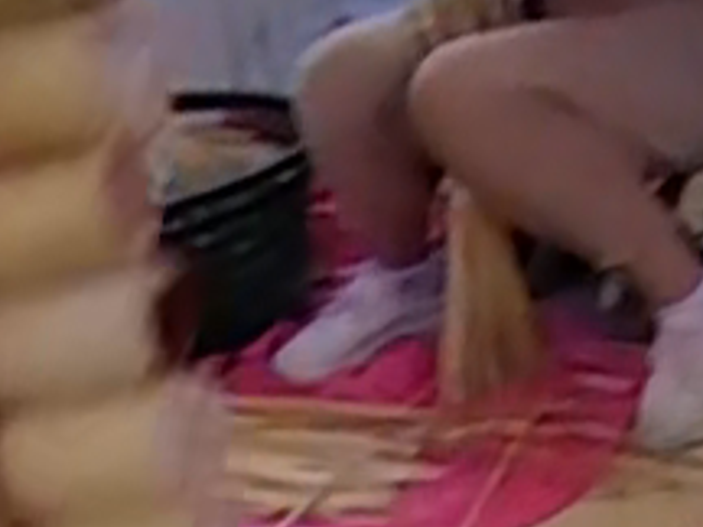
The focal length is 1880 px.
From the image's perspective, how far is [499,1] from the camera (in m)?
2.196

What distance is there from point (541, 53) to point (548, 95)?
89 mm

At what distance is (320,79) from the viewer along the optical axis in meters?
2.111

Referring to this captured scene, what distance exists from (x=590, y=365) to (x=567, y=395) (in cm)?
7.5

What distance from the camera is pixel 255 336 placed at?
2326 mm

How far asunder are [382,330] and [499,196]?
0.394 meters

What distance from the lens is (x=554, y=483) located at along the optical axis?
71.65 inches

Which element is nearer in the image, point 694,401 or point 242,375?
point 694,401

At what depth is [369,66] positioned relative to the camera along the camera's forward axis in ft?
6.513

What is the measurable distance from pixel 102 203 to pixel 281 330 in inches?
86.30

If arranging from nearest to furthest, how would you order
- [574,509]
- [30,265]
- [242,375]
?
[30,265] < [574,509] < [242,375]

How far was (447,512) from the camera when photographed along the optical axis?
1.827m

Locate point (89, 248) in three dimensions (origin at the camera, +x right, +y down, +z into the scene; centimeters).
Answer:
(-1.6, -0.1, 12.0)

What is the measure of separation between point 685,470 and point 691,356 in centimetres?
14.3

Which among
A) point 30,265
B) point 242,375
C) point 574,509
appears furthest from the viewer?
point 242,375

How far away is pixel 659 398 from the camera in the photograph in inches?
74.89

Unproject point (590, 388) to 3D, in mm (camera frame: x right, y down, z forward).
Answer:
(258, 135, 2021)

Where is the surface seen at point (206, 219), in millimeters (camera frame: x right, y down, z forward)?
(-166, -50, 2205)

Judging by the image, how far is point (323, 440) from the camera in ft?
6.603

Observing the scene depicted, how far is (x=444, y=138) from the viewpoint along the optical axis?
6.253ft

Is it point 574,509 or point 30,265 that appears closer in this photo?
point 30,265

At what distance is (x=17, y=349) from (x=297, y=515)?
1762 mm

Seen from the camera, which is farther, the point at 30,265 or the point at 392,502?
the point at 392,502
